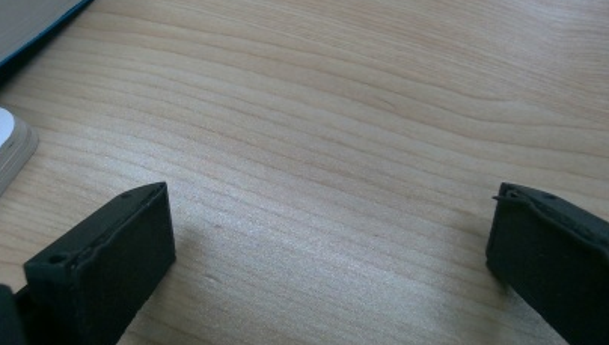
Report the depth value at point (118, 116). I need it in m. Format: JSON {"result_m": 0.118}
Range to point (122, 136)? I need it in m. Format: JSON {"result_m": 0.115}
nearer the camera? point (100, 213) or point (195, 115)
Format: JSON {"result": "point (100, 213)"}
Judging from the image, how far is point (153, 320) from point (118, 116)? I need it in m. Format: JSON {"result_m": 0.073}
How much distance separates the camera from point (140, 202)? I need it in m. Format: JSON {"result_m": 0.072}
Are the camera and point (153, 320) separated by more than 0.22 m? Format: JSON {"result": false}
